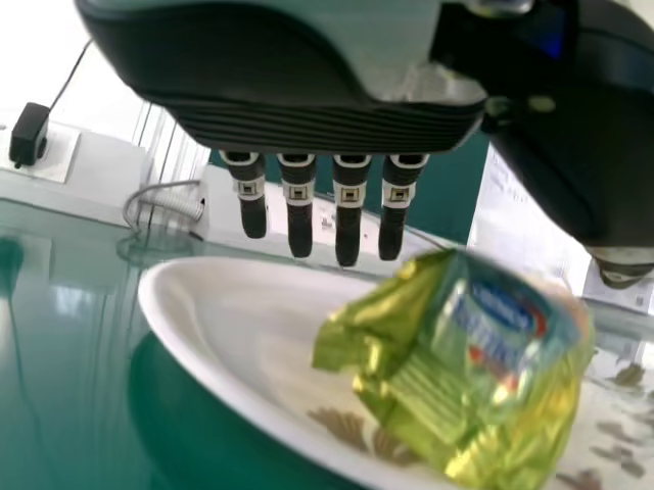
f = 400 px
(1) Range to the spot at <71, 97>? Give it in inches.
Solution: Roughly 14.4 in.
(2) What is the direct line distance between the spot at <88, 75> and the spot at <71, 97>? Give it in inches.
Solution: Roughly 1.3 in.
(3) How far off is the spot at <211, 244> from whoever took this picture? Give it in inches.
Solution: Roughly 15.4 in.
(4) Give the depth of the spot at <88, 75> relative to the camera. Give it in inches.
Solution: Roughly 14.8 in.
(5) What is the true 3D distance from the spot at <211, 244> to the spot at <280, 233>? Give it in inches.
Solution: Roughly 3.4 in.
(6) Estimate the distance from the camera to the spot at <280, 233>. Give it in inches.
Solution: Roughly 17.6 in.
